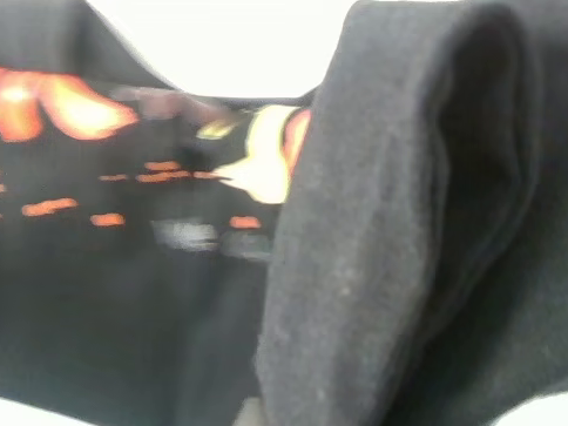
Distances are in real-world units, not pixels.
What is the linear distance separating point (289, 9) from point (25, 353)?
0.17 metres

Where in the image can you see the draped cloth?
[403,194]

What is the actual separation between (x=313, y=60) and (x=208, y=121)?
0.05 m

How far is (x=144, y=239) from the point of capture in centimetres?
26.3

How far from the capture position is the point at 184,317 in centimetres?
25.8

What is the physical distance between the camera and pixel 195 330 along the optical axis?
258 mm

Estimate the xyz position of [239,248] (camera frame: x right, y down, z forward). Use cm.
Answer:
(-1.6, 1.2, 25.3)

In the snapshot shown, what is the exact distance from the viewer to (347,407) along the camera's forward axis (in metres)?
0.09

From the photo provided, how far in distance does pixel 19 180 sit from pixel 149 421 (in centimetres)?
10.5

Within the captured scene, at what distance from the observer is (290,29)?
0.28m

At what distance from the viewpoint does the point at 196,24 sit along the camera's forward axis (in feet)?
0.94

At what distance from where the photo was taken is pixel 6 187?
27.8 centimetres

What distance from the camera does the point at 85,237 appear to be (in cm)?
26.8

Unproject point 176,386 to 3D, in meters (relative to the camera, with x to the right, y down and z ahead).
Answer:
(-0.039, 0.064, 0.260)

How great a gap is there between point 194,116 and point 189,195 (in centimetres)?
2.9
